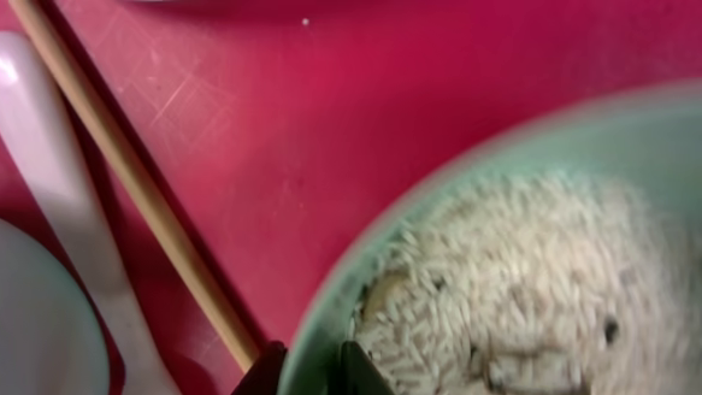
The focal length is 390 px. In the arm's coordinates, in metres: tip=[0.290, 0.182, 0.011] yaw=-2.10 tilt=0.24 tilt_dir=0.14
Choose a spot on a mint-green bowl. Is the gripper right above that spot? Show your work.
Mint-green bowl: at (627, 136)
Where the gripper would land: (312, 359)
Offset right in the image: about 0.069 m
Offset up in the image: about 0.053 m
Image right, in the arm's axes = (cos(yaw), sin(yaw)) = (cos(-2.10), sin(-2.10)) = (-0.505, -0.863)
Image up, in the arm's axes = (-sin(yaw), cos(yaw)) = (0.863, -0.505)
Move = offset right * image right + offset up * image up = 0.069 * (-0.505, -0.863) + 0.053 * (0.863, -0.505) = (0.011, -0.086) m
Target = tip + move = (0.290, 0.182) + (0.011, -0.086) = (0.301, 0.096) m
Length of the move = sqrt(0.011^2 + (-0.086)^2) = 0.087 m
Lined up (within 0.02 m)? 0.087 >= 0.02, so no
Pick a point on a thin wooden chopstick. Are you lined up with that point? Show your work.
Thin wooden chopstick: at (84, 100)
Where the gripper would land: (312, 359)
Offset right in the image: about -0.064 m
Offset up in the image: about 0.061 m
Image right, in the arm's axes = (cos(yaw), sin(yaw)) = (cos(-2.10), sin(-2.10)) = (-0.505, -0.863)
Image up, in the arm's axes = (-sin(yaw), cos(yaw)) = (0.863, -0.505)
Move = offset right * image right + offset up * image up = -0.064 * (-0.505, -0.863) + 0.061 * (0.863, -0.505) = (0.085, 0.024) m
Target = tip + move = (0.290, 0.182) + (0.085, 0.024) = (0.375, 0.206) m
Length of the move = sqrt(0.085^2 + 0.024^2) = 0.088 m
Lined up (within 0.02 m)? 0.088 >= 0.02, so no
